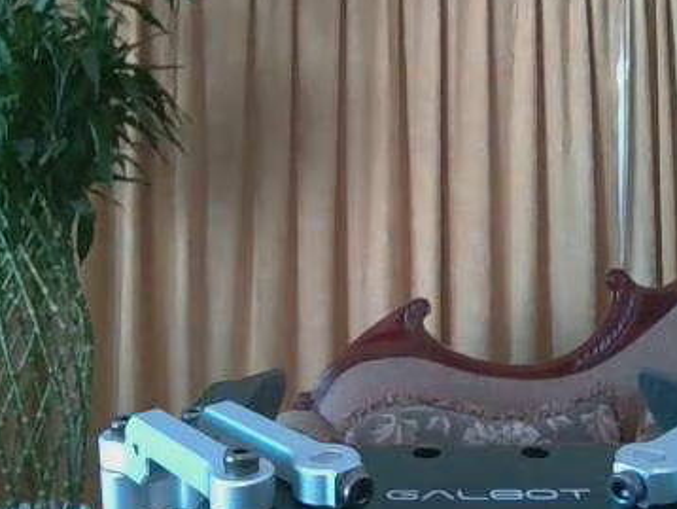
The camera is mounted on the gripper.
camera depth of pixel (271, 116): 266 centimeters.
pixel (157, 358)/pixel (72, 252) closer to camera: Pixel (72, 252).
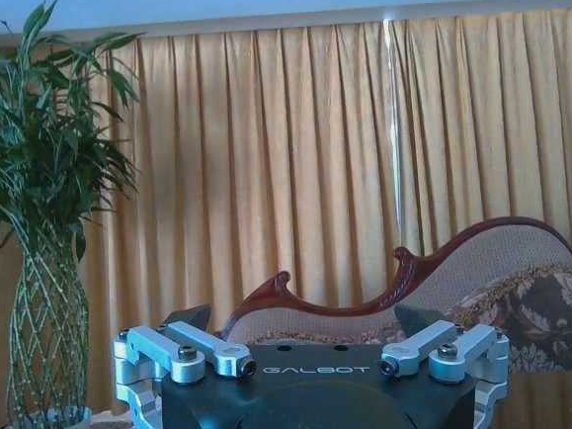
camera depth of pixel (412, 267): 181 centimeters.
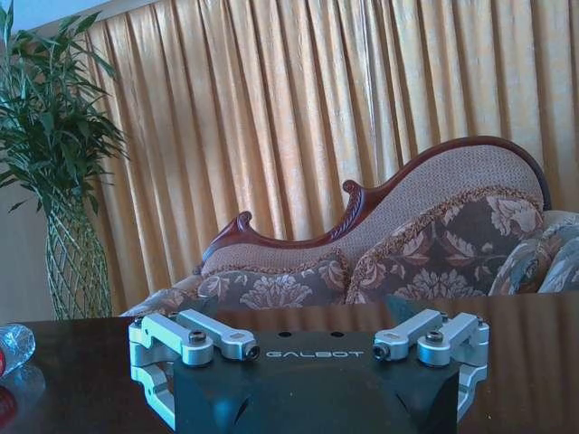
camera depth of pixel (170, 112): 244 centimeters.
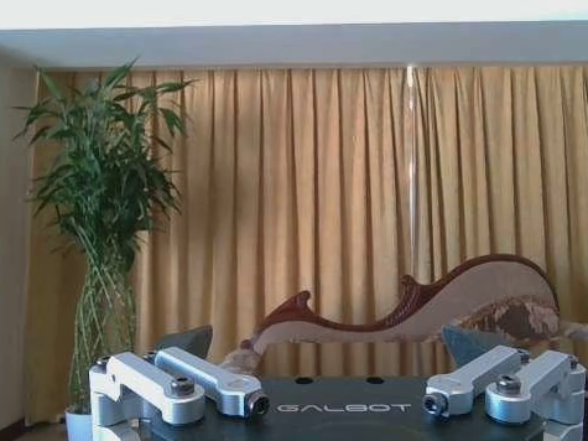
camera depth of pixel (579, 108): 321 centimeters.
